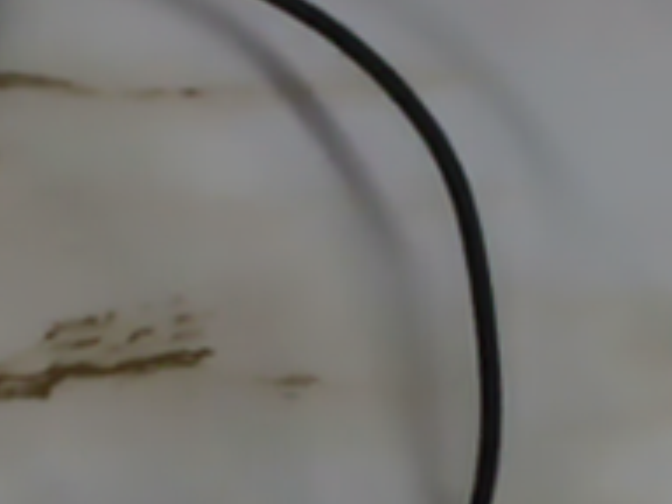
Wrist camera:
<question>How far off is point x=453, y=99 from whoever took this picture?</question>
<answer>about 12.8 in</answer>
<question>Let me know the depth of point x=631, y=484.</question>
<answer>about 12.6 in</answer>
<question>Depth of point x=250, y=355 from the viewer?</question>
<answer>about 12.5 in</answer>
